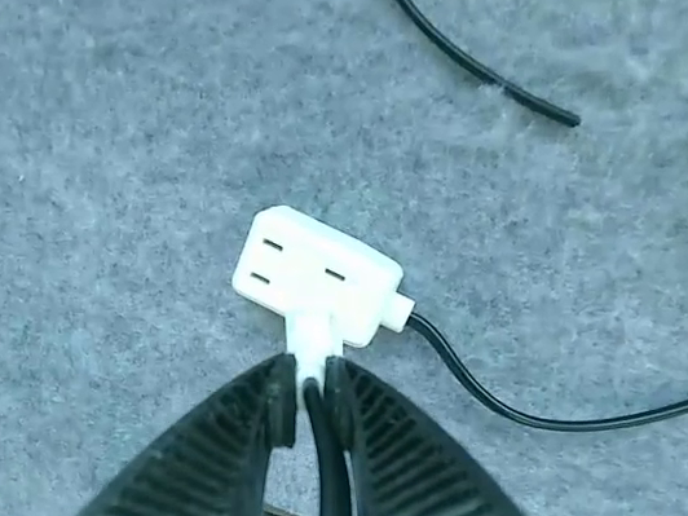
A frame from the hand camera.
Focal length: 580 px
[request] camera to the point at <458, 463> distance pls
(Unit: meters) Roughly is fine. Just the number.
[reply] 0.09
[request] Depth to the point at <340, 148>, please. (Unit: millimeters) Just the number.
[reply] 193
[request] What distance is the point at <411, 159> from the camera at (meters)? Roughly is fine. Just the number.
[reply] 0.19
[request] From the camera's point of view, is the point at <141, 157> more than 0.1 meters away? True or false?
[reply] True
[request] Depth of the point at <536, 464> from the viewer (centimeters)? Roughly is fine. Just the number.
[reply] 19
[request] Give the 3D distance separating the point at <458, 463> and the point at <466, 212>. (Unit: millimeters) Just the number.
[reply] 105
